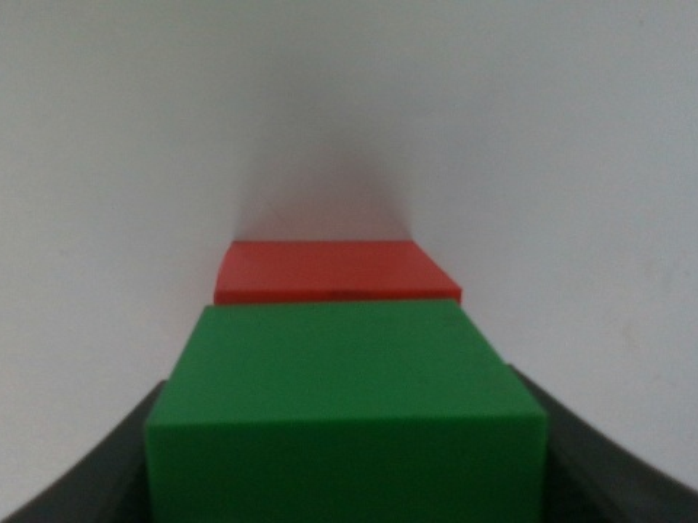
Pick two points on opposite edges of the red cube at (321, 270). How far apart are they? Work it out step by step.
Real size ≈ 5.0 cm
Edge pixels: (218, 272), (440, 269)
Apparent size = sqrt((440 - 218)^2 + (272 - 269)^2) = 222 px
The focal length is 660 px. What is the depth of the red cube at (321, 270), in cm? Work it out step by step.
Distance from the camera = focal length * real size / apparent size = 660 * 5.0 / 222 = 14.9 cm
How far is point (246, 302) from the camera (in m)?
0.130
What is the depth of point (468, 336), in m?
0.115
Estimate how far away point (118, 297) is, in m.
0.172
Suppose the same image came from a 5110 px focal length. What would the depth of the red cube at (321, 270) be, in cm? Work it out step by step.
Distance from the camera = focal length * real size / apparent size = 5110 * 5.0 / 222 = 115.1 cm
